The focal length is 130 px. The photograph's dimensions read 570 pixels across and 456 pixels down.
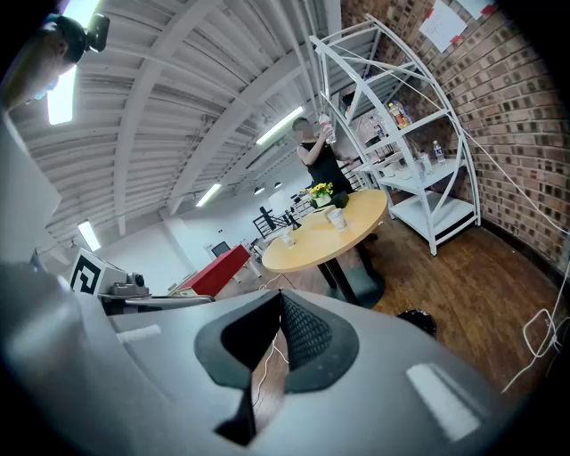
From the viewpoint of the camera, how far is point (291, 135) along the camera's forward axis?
12.235 ft

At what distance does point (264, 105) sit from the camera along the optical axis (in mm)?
2099

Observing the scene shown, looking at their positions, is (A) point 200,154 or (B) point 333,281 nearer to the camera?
(B) point 333,281

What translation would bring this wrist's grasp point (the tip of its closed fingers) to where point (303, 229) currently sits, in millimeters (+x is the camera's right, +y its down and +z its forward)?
(141, -20, 865)

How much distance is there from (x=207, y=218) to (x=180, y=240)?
4.069 ft

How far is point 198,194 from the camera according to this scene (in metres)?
3.859

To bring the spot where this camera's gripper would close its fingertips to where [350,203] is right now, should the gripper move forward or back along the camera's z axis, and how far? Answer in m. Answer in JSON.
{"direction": "forward", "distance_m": 0.764}

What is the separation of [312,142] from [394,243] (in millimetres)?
1349

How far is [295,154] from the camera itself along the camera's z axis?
4.139 m

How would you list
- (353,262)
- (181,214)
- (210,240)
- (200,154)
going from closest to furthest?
(353,262) → (200,154) → (181,214) → (210,240)

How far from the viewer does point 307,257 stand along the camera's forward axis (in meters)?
0.568

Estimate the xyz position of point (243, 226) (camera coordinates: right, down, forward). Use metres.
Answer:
(-1.554, 0.071, 4.924)

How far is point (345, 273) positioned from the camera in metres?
1.239

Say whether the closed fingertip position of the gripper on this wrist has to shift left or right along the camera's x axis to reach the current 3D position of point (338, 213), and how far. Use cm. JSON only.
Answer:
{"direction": "right", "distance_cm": 25.3}

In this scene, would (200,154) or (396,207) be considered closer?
(396,207)

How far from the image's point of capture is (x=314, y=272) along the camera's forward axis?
1.565m

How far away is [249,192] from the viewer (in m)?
5.056

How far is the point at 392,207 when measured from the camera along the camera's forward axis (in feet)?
4.654

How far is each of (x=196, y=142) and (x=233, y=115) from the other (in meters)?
0.955

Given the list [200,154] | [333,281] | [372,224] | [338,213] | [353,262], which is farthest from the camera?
[200,154]

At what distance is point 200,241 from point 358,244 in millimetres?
4413

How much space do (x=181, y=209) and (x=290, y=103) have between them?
14.093ft

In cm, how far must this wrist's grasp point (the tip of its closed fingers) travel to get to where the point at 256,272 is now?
247.3

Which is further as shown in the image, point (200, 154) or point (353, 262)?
point (200, 154)

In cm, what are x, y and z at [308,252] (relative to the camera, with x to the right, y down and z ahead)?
(10.9, 12.8, 60.8)

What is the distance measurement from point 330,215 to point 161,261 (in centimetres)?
426.3

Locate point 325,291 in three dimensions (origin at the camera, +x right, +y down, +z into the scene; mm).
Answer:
(389, 642, 1182)
